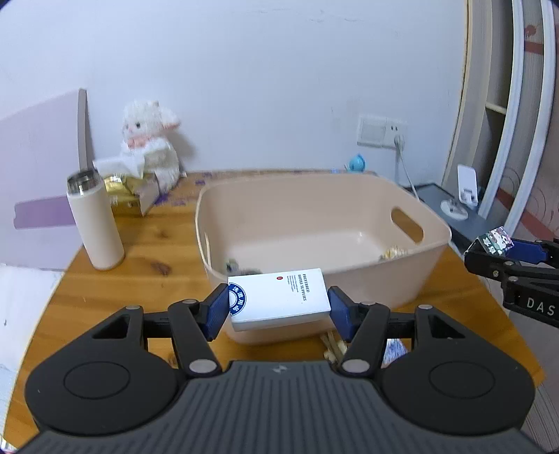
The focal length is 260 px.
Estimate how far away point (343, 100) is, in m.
0.65
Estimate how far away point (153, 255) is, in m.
0.39
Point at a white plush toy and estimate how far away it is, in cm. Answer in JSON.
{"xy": [149, 140], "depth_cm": 52.6}
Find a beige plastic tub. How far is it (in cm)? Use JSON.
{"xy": [349, 210], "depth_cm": 44.2}
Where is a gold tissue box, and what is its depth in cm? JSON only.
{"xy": [129, 194], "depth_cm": 47.2}
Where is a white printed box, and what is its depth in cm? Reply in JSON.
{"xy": [280, 297], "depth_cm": 14.6}
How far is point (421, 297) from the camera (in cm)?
34.2
